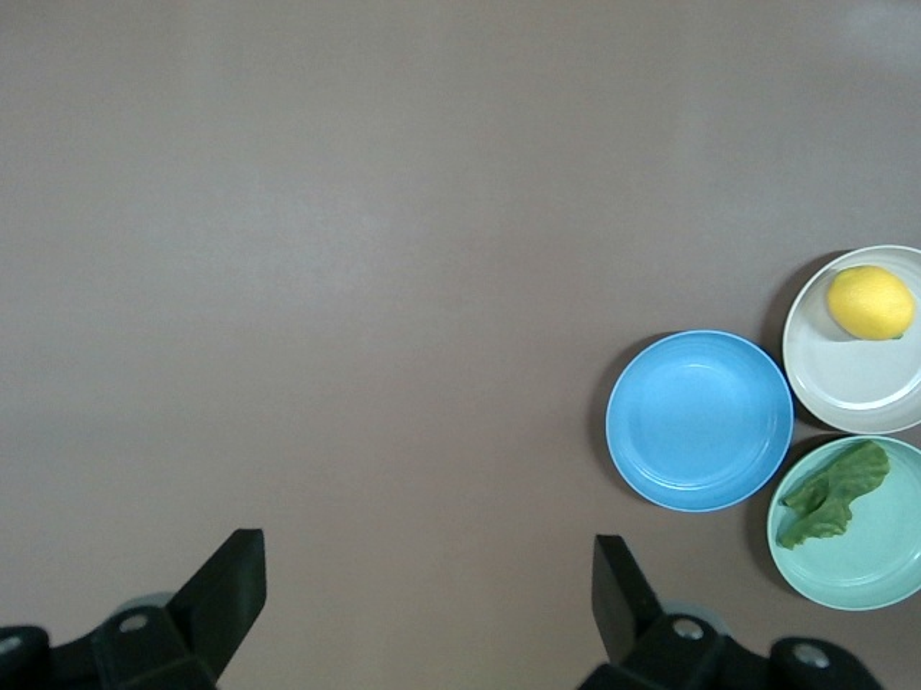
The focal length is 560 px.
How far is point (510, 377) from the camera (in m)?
0.618
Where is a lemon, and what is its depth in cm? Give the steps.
Pixel: (871, 302)
Endpoints: (870, 266), (870, 339)
Span in pixels = 339 - 266 = 73 px
True span ≈ 7.3 cm
Distance = focal length · true span / span in pixels = 560 · 7.3 / 73 = 56.0 cm
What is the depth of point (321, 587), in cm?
65.3
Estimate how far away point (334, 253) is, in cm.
61.1
